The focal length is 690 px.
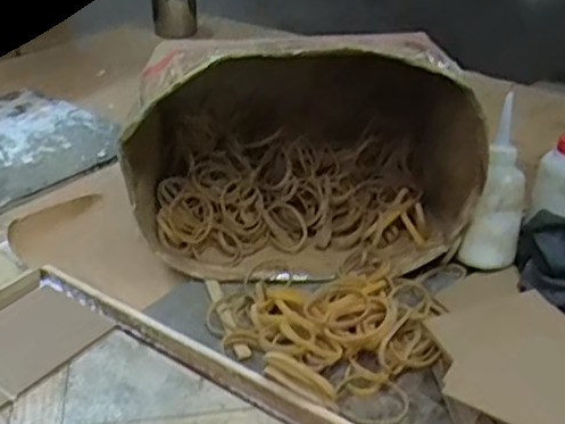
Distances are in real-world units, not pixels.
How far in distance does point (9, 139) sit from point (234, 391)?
0.550 meters

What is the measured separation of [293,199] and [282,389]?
0.787 ft

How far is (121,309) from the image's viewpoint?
591 millimetres

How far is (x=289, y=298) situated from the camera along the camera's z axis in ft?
1.945

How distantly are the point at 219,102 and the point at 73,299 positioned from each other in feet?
0.923

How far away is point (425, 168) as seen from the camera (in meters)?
0.709

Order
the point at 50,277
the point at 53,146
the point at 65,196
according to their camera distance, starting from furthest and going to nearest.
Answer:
the point at 53,146, the point at 65,196, the point at 50,277

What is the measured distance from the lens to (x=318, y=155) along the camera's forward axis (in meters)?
0.724

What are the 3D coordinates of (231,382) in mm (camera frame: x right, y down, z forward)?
(-40, 133, 531)

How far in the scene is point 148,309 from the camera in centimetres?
61.4

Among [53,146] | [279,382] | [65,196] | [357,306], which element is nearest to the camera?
[279,382]

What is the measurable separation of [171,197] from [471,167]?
0.289 meters

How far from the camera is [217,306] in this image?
2.000 feet

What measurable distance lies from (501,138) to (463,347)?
197 mm

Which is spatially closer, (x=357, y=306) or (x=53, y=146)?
(x=357, y=306)

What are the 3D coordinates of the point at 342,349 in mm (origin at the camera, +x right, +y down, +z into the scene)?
(48, 110, 548)

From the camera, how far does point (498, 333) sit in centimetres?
53.3

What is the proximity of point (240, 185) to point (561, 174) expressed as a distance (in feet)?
1.007

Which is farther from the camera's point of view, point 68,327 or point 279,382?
point 68,327

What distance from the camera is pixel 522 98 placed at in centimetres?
105.2

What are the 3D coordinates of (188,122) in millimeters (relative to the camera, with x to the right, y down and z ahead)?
(-100, -95, 724)

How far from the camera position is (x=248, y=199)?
2.263 feet
